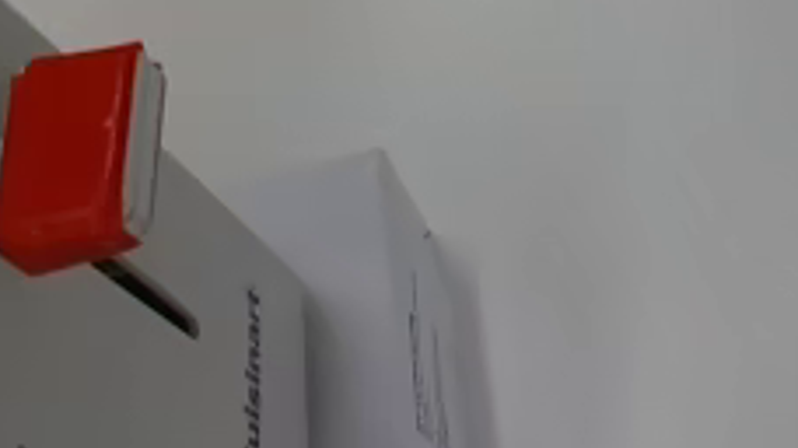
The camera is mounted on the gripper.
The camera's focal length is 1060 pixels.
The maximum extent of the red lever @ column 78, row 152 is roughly 3.3 cm.
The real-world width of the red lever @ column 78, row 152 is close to 2.1 cm.
